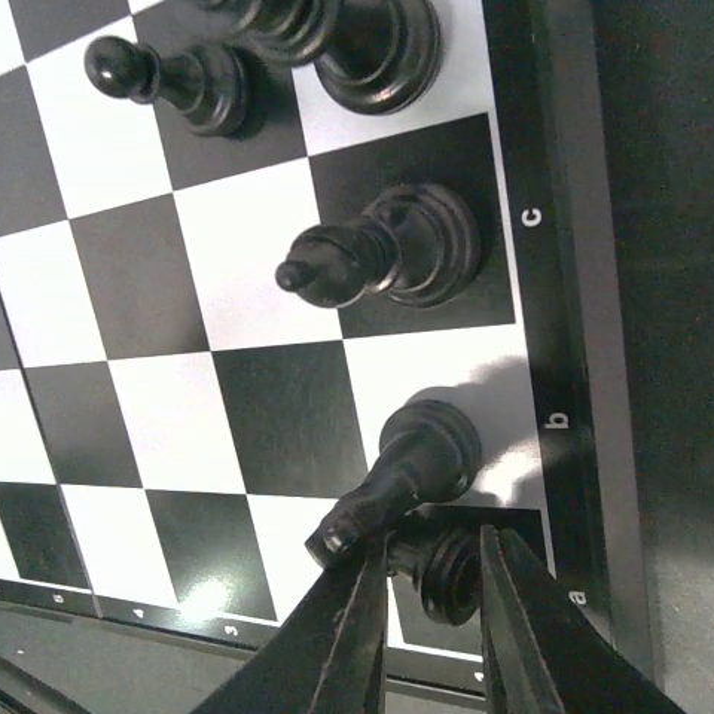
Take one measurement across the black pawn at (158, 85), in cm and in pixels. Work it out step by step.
Real size ~ 2.4 cm
Edges: (91, 81), (248, 92)
Apparent size = sqrt((248 - 91)**2 + (92 - 81)**2) = 157 px
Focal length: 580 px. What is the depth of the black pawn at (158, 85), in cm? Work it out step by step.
Depth = focal length * real size / apparent size = 580 * 2.4 / 157 = 8.9 cm
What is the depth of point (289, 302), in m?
0.106
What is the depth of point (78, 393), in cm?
13.8
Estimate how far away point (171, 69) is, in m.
0.087
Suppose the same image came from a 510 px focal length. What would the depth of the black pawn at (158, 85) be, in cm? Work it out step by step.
Depth = focal length * real size / apparent size = 510 * 2.4 / 157 = 7.8 cm
